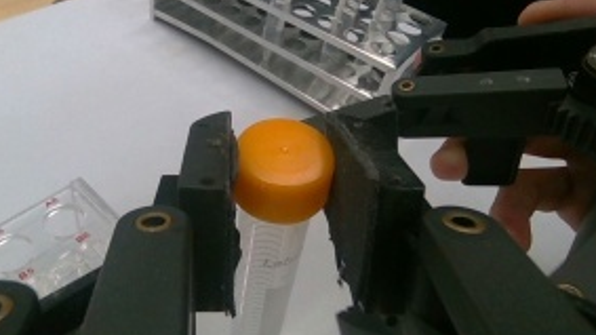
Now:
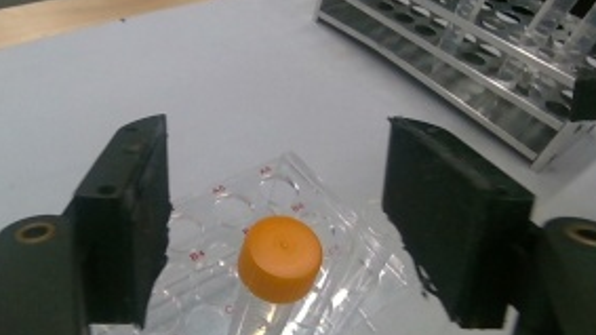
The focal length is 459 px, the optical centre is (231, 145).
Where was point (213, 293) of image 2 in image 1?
out of view
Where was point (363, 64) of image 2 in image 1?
[201, 59]
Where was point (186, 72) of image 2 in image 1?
[10, 93]
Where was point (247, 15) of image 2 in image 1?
[81, 22]
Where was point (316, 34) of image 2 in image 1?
[154, 33]
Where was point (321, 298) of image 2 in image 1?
hidden
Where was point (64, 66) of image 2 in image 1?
out of view
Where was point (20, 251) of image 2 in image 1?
on the gripper
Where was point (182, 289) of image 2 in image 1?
out of view
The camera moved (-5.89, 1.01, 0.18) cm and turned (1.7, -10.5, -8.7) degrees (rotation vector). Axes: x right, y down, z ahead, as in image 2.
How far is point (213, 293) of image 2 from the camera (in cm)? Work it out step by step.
In image 1: out of view, so can't triangulate
Depth: about 16.2 cm
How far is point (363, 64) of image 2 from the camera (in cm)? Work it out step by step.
In image 1: (201, 59)
Lens distortion: small
Without the rotation = (201, 59) rotated by (-1.7, 10.5, 8.7) degrees = (297, 75)
Parallax in x = 297 - 363 = -66 px
Pixels from centre = 297 - 231 = 66 px
Depth = (focal length * move right - pixels from centre * move ahead) / parallax = (459 * (-5.89) - 66 * 0.18) / (-66) = (-2703.51 - 11.88) / (-66) = -2715.39 / (-66) = 41.1 cm
